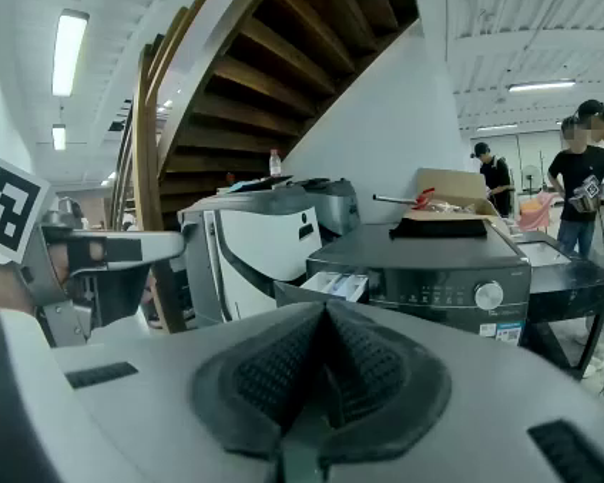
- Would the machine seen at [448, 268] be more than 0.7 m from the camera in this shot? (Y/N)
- N
